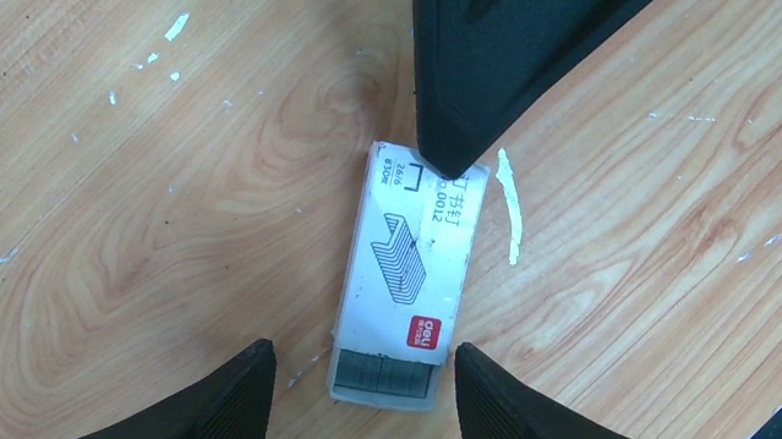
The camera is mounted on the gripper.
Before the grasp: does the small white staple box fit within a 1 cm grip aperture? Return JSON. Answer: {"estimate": false}
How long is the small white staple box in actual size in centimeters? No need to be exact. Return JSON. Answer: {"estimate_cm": 7}
